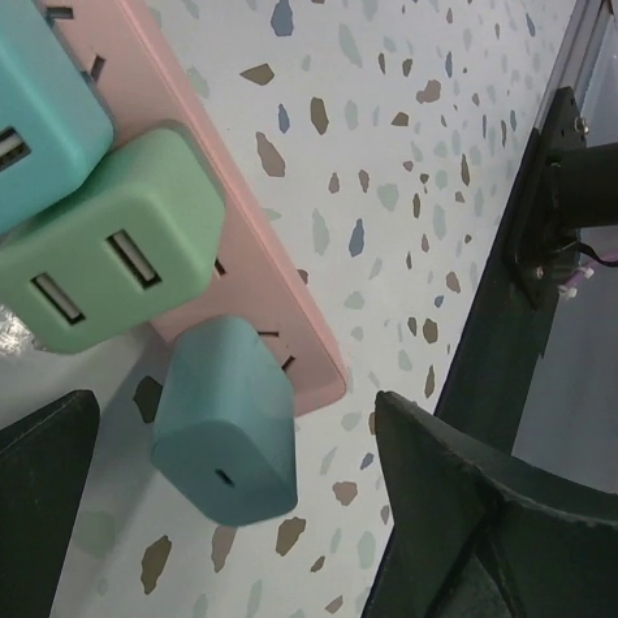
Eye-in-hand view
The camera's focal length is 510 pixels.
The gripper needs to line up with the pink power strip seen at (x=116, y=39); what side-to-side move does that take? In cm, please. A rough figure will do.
left 2 cm
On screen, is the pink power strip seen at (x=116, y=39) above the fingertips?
yes
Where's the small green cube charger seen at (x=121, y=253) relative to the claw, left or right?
left
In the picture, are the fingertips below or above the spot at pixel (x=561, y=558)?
above
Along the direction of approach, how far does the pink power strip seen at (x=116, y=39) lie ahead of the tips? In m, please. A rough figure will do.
0.03 m
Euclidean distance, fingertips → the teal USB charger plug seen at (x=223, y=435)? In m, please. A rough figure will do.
0.04 m
